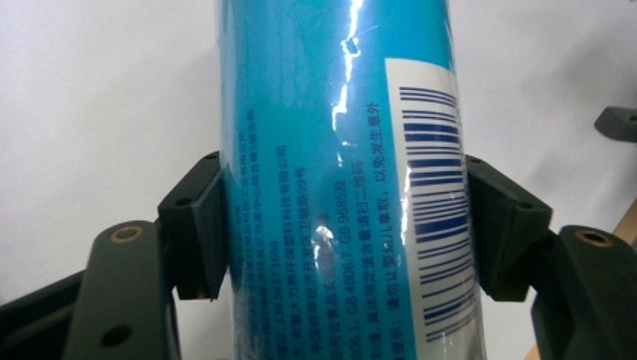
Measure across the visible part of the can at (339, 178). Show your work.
True size: about 5.9 cm
Edges: (224, 187), (464, 170)
Size in pixels = sqrt((464 - 224)^2 + (187 - 170)^2) = 241 px
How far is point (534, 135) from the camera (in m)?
0.216
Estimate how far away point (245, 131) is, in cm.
7.5
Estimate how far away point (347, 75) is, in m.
0.069
